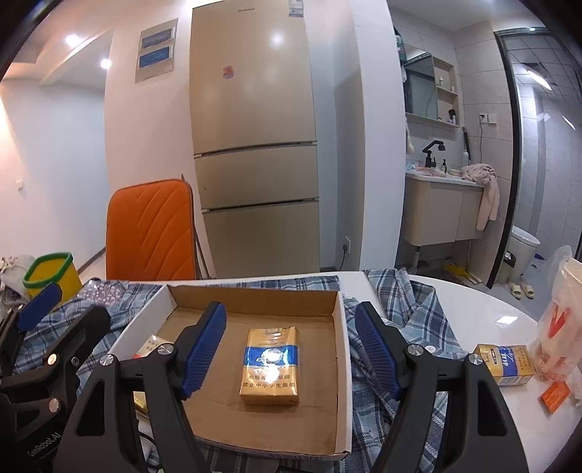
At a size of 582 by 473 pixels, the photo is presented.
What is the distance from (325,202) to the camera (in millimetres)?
1511

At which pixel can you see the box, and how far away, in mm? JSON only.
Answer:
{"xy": [343, 327], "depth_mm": 197}

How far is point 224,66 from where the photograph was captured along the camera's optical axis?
672 mm

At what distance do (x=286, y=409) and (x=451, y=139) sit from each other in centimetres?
202.0

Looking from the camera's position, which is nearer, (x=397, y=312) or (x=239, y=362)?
(x=239, y=362)

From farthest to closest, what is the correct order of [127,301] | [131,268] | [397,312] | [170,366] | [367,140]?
[367,140] → [131,268] → [127,301] → [397,312] → [170,366]

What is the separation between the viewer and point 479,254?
1.364 metres

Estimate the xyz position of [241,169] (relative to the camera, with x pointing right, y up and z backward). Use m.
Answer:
(-0.202, 0.312, -0.861)

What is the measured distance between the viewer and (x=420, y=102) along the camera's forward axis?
1.189 m

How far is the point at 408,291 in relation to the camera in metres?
0.278

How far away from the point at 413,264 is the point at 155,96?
2.326m

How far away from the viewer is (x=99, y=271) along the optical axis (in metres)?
1.886

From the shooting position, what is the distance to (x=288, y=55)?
68.1cm

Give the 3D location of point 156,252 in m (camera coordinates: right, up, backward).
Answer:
(-0.304, -0.016, -0.440)

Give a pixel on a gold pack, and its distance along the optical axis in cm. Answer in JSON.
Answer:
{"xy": [270, 365], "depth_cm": 18.7}

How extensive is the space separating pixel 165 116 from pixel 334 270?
1.660 m

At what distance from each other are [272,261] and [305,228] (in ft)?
0.704

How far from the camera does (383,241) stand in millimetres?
1145
